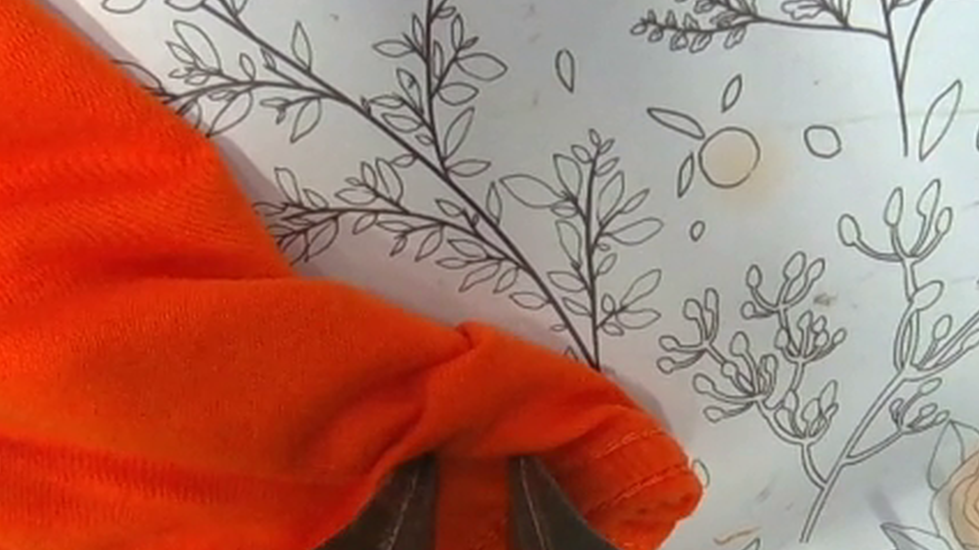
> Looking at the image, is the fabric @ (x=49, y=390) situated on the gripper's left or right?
left
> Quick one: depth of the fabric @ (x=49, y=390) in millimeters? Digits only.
129
